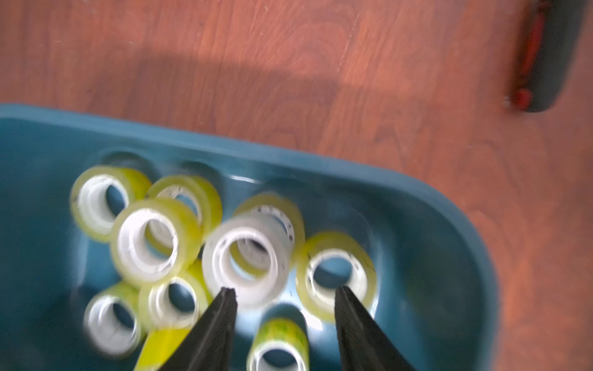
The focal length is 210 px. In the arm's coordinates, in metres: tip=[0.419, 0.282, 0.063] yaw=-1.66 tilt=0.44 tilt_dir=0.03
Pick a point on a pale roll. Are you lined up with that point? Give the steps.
Pale roll: at (247, 260)
Where the gripper would land: (293, 273)
Error right in the image ≈ -0.028 m
Error up in the image ≈ 0.006 m
Image right, in the arm's axes = (cos(yaw), sin(yaw)) = (cos(-1.66), sin(-1.66)) = (-0.089, -0.996)
Image up, in the arm's axes = (-sin(yaw), cos(yaw)) = (0.996, -0.089)
Move = error right * image right + error up * image up = -0.028 * (-0.089, -0.996) + 0.006 * (0.996, -0.089) = (0.008, 0.027) m
Target = tip + move = (0.419, 0.282) + (0.008, 0.027) = (0.427, 0.309) m
Length of the move = sqrt(0.008^2 + 0.027^2) = 0.028 m
Lined up (within 0.02 m)? 0.028 >= 0.02, so no
